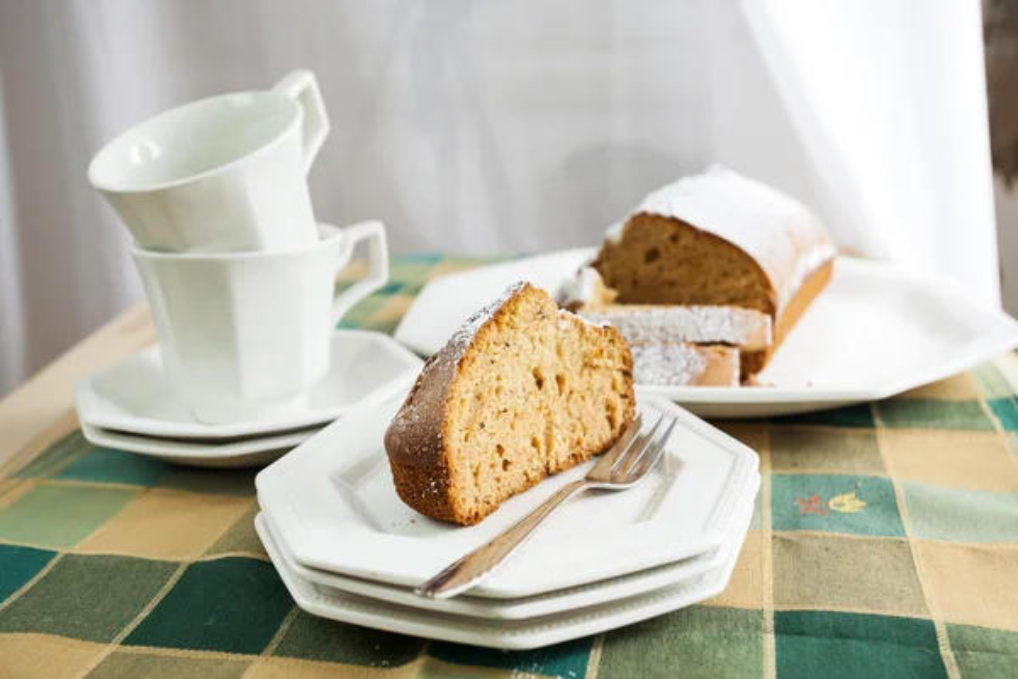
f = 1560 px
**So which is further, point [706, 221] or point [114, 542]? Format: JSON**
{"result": "point [706, 221]"}

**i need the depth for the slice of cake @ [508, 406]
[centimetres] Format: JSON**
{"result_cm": 60.1}

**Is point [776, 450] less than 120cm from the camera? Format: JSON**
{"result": true}

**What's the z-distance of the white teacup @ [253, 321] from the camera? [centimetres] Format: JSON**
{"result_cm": 68.0}

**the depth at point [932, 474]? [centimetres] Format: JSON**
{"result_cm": 65.2}

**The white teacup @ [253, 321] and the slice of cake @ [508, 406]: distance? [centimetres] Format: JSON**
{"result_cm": 14.0}

